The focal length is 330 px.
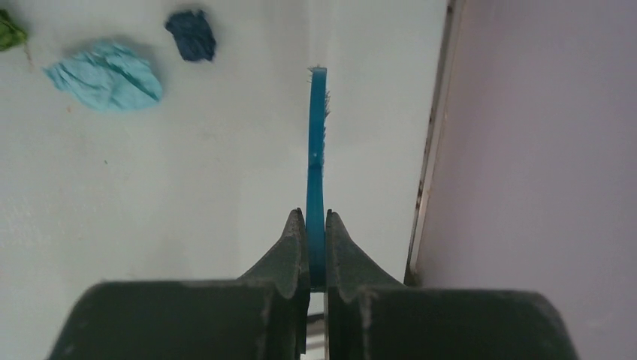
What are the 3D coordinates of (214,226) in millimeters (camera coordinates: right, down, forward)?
(-98, 43, 297)

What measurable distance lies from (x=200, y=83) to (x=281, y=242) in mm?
194

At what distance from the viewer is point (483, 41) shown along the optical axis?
12.00 inches

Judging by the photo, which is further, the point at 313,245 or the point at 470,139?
the point at 470,139

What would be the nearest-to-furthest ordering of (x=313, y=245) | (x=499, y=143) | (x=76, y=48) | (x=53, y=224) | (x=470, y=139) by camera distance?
(x=313, y=245), (x=76, y=48), (x=53, y=224), (x=499, y=143), (x=470, y=139)

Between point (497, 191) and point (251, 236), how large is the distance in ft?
0.79

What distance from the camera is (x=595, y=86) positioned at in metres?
0.22

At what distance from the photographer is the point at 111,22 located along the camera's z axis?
0.726 feet

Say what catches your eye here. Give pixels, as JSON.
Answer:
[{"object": "slim blue hand brush", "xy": [315, 172]}]

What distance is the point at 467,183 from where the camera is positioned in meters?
0.34

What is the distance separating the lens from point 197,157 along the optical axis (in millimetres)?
270

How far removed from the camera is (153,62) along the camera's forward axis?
23.7cm

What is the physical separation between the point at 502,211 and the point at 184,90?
0.30m

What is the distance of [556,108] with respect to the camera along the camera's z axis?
24.8 cm

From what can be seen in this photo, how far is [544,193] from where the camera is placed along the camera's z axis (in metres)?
0.26

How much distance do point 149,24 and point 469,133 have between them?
0.975 feet

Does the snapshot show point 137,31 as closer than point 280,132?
Yes

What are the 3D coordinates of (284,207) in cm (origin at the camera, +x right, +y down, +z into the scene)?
(-3.5, 2.6, 30.9)
